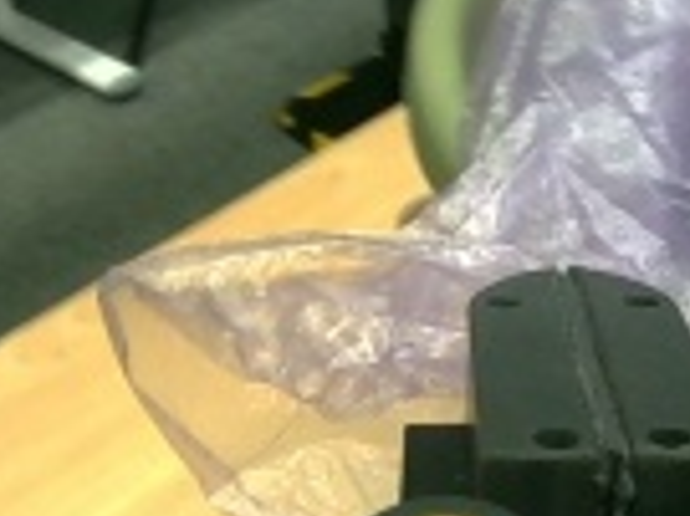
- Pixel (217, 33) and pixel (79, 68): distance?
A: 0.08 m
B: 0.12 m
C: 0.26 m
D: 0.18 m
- C: 0.26 m
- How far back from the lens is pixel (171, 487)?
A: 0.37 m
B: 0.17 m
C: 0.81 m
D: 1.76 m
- A: 0.37 m
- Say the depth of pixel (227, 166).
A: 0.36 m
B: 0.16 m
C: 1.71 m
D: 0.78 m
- C: 1.71 m
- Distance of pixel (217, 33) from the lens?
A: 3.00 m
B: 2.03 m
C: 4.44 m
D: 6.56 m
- B: 2.03 m
